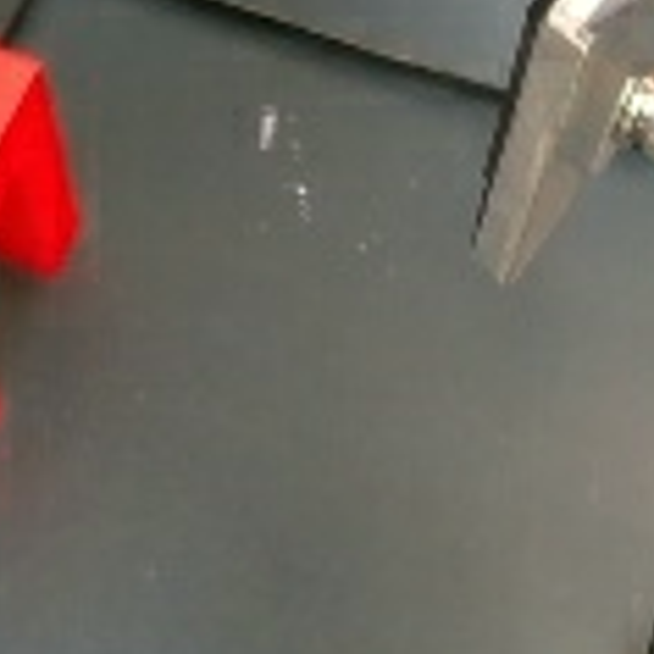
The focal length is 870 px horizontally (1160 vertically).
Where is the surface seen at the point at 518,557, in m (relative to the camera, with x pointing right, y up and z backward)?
(0.059, -0.053, -0.284)

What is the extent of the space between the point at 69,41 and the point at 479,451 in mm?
216

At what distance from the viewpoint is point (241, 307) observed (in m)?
0.317

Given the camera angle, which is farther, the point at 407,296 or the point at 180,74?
the point at 180,74

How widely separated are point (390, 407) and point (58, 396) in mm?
115

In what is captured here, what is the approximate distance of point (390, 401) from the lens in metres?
0.305

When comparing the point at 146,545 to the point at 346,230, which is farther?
the point at 346,230

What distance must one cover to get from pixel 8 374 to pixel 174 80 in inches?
4.65

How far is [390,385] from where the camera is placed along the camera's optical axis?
0.307 m

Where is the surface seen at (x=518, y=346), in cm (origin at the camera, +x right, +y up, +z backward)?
(6.7, -0.4, -31.5)

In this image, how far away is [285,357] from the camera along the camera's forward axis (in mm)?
309

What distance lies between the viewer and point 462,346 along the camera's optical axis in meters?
0.314

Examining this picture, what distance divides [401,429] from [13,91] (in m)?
0.153

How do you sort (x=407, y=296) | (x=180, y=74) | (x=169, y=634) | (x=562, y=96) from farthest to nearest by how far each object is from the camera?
(x=180, y=74)
(x=407, y=296)
(x=169, y=634)
(x=562, y=96)

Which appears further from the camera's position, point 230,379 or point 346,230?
point 346,230

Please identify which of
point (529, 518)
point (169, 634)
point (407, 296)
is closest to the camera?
point (169, 634)

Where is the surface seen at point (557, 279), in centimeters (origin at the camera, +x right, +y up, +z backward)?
(8.4, 1.4, -32.7)

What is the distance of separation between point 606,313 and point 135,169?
18.3 centimetres

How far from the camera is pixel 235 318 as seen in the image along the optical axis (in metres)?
0.315

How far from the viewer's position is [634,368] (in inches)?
12.34

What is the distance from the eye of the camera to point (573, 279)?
1.072 feet

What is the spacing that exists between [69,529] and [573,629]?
0.520 feet

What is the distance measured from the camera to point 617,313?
0.322 m
